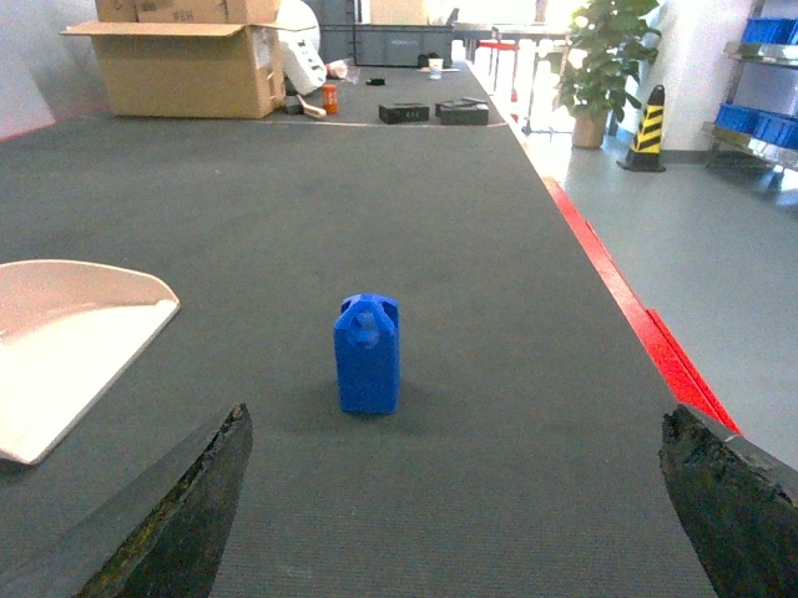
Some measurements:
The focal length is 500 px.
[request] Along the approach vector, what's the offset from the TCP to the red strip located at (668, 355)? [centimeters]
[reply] About 31.1 cm
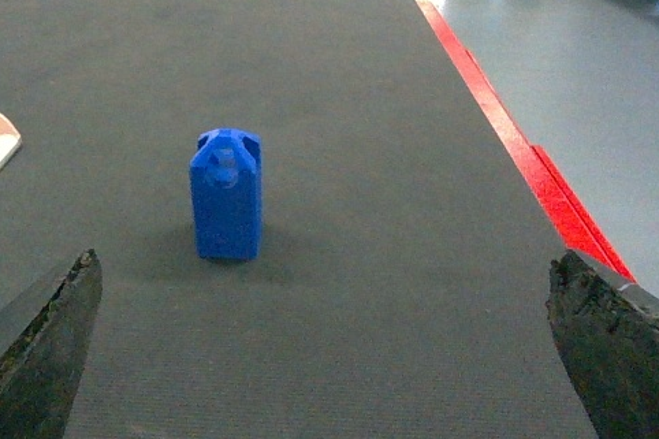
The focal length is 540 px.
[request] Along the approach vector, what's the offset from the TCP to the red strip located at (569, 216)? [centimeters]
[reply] About 28.3 cm
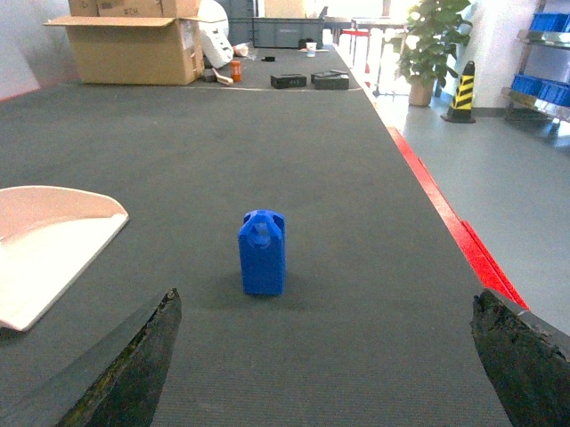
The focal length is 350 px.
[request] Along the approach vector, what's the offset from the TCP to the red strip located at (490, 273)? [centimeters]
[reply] About 27.0 cm
